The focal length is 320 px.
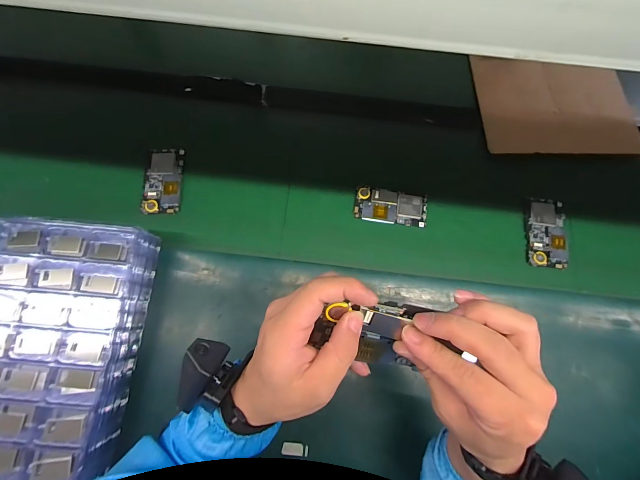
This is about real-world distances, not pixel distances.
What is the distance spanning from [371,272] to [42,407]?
0.477 metres

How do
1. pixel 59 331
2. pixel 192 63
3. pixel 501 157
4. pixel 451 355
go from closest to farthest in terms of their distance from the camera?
pixel 451 355 < pixel 59 331 < pixel 501 157 < pixel 192 63

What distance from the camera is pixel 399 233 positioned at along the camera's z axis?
1.800 ft

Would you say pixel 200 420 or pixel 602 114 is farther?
pixel 602 114

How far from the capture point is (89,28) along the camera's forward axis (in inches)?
31.97

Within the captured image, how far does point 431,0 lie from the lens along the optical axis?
3.129ft

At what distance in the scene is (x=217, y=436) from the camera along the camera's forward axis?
0.996 ft

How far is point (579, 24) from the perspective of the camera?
87.2 centimetres

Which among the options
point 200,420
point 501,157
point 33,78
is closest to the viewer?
point 200,420

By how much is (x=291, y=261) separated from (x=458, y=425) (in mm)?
343

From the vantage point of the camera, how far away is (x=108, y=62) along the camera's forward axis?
877 mm

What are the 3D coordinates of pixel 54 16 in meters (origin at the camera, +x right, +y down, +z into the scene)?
(-0.617, -0.519, 0.744)

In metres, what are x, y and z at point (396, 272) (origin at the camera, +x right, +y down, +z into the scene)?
(0.128, 0.055, 0.533)

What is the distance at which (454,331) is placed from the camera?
21.4 centimetres

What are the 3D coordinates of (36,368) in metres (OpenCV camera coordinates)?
(-0.368, 0.167, 0.416)

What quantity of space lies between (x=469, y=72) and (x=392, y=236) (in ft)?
1.262

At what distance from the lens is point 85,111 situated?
88.3cm

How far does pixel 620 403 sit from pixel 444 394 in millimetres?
473

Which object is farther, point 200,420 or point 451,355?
point 200,420

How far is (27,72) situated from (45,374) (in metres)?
0.719

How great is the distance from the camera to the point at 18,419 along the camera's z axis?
407mm

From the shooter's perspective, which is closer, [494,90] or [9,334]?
[9,334]

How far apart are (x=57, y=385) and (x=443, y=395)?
1.534 feet
